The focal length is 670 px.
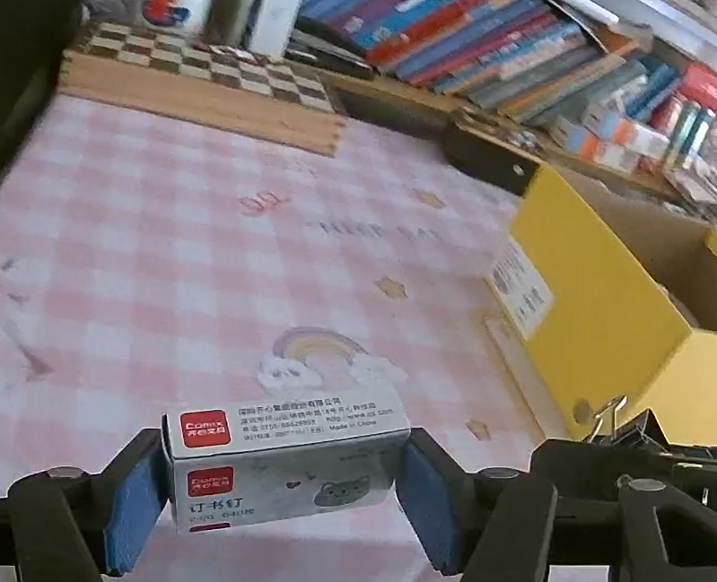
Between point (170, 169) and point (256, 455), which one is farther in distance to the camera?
point (170, 169)

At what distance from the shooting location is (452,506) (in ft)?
0.344

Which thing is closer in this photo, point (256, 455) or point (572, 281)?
point (256, 455)

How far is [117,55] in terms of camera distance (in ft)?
1.913

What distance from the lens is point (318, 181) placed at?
0.615 metres

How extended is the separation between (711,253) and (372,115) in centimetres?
44.9

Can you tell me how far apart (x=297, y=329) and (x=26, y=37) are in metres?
0.407

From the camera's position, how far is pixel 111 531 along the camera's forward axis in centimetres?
9.4

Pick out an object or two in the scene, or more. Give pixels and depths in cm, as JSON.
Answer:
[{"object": "small staple box", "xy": [287, 464], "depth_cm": 13.2}]

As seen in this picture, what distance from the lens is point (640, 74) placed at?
3.099 feet

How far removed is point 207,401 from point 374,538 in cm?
11.2

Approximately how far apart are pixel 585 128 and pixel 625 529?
3.088ft

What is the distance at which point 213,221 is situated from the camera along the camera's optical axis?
490mm

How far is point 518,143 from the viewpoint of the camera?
774 millimetres

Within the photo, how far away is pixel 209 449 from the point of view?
0.411ft

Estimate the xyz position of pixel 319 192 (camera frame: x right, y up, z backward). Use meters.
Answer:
(-0.034, 0.088, -0.598)

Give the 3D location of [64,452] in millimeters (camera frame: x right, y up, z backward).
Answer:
(-132, -74, -278)

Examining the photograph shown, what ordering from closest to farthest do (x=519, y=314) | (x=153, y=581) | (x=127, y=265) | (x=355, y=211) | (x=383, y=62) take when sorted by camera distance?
(x=153, y=581)
(x=127, y=265)
(x=519, y=314)
(x=355, y=211)
(x=383, y=62)
